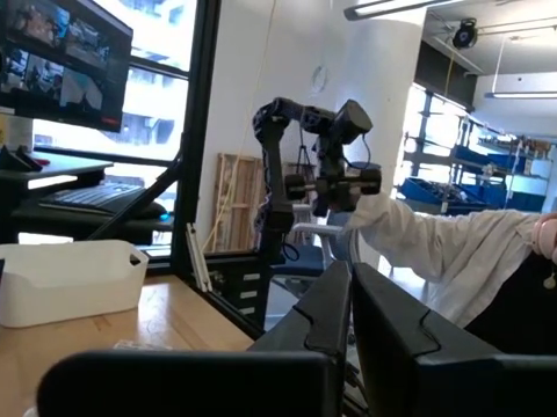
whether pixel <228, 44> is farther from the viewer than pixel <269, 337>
Yes
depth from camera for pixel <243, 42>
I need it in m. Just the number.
3.19
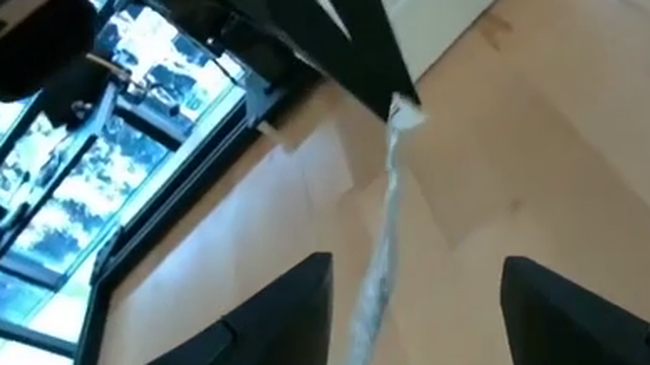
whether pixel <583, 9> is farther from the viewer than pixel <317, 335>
Yes
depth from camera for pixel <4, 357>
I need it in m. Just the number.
3.39
